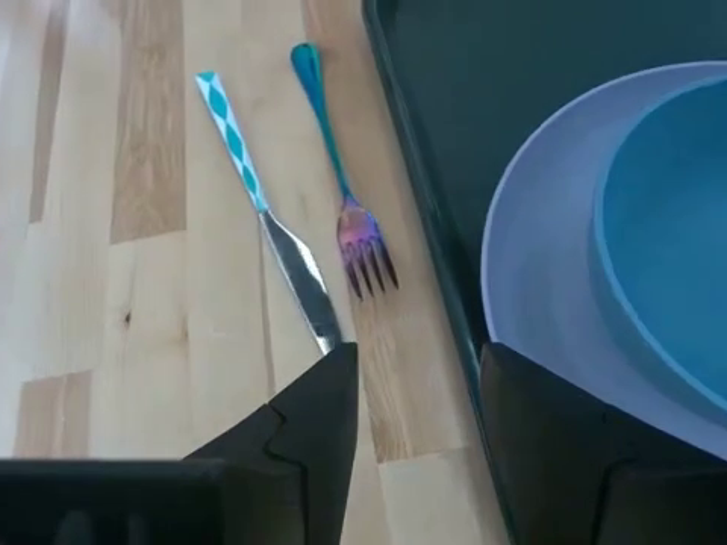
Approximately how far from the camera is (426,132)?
0.302 metres

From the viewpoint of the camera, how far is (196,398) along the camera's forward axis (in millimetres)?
249

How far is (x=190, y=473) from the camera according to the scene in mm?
35

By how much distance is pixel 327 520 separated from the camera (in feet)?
0.240

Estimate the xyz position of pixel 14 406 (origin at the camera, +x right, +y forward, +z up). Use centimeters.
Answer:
(-18.1, 25.6, -7.0)

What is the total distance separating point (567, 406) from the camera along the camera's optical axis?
0.240 ft

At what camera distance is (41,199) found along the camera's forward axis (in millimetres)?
312

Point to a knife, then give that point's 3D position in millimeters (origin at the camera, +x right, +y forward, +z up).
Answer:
(265, 212), at (-57, 291, 35)

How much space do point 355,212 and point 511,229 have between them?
0.294 ft

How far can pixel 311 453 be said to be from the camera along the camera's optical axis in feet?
0.202

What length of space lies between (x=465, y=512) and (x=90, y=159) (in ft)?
1.003

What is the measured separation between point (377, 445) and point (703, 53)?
1.045 feet

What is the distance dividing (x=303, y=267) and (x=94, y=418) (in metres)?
0.131

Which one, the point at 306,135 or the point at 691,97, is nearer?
the point at 691,97

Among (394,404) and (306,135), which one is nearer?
(394,404)

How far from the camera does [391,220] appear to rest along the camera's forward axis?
28.3 centimetres

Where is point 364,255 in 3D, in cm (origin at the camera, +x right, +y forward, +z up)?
(0.1, 27.3, 1.0)

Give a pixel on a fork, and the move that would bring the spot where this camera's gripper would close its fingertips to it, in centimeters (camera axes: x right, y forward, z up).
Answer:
[361,236], offset (-1.4, 16.8, 3.9)

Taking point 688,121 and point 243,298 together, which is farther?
point 243,298
